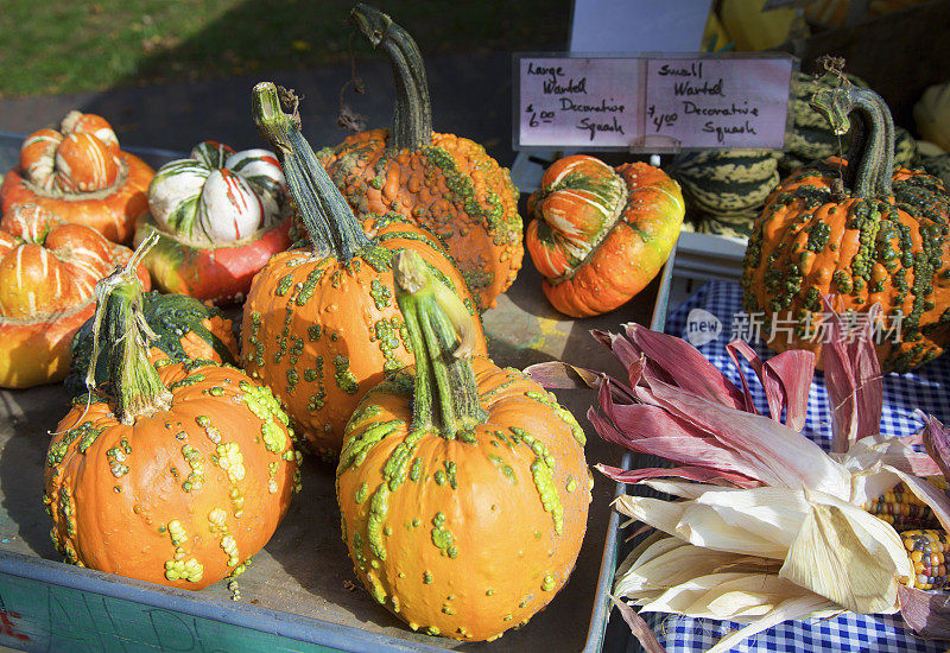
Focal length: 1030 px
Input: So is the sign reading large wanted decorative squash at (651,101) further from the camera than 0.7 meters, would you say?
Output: Yes
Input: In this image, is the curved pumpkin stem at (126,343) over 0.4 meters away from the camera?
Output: Yes
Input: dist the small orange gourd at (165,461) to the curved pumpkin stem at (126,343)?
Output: 0.089 meters
